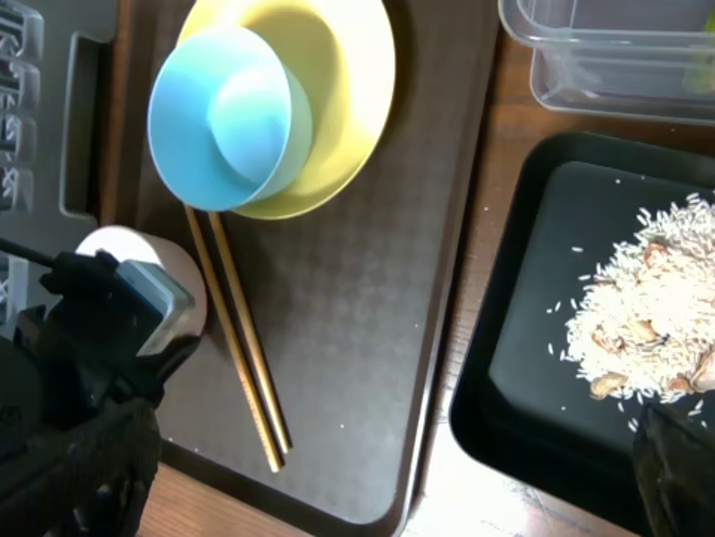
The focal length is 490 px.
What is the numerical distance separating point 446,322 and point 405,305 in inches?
1.15

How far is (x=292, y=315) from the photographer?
362 mm

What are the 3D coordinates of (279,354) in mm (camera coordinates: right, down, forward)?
(-58, 65, 370)

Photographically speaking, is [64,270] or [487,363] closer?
[64,270]

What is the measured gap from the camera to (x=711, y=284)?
0.237 meters

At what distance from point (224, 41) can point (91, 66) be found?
16.5 centimetres

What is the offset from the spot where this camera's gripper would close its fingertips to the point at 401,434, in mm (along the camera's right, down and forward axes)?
(24, 79, 233)

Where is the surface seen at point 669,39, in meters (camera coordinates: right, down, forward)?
(0.117, -0.086, 0.172)

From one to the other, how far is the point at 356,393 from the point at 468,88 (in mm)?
216

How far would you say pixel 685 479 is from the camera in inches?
2.97

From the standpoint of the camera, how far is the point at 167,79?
0.342m

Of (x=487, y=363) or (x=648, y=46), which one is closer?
(x=648, y=46)

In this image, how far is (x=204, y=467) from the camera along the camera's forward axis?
410mm

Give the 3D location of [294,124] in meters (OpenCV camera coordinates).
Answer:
(-0.039, -0.089, 0.302)

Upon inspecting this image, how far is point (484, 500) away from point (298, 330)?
17.2 cm

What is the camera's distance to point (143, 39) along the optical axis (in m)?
0.410

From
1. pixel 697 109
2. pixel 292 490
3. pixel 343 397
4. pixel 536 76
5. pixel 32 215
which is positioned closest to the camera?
pixel 697 109

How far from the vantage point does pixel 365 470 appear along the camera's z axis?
343 millimetres

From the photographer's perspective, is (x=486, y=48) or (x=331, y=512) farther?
(x=331, y=512)

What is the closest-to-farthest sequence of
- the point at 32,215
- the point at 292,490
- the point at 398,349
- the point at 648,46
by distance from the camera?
1. the point at 648,46
2. the point at 398,349
3. the point at 292,490
4. the point at 32,215

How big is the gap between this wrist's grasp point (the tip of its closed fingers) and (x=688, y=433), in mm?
52

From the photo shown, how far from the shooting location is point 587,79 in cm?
25.7

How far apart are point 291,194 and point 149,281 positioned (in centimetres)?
11.9

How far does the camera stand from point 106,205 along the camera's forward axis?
0.442 meters

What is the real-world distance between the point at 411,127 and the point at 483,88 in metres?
0.050

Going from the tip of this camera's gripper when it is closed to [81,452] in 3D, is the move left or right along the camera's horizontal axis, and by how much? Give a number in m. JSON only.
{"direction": "left", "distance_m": 0.050}

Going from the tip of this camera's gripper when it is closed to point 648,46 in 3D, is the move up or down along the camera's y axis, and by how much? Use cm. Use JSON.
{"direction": "up", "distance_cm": 12.0}
